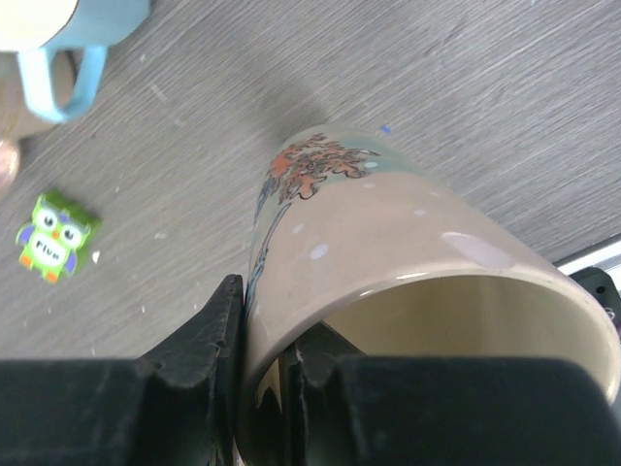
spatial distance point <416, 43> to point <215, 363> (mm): 270
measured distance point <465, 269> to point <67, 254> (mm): 338
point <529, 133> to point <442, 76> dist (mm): 73
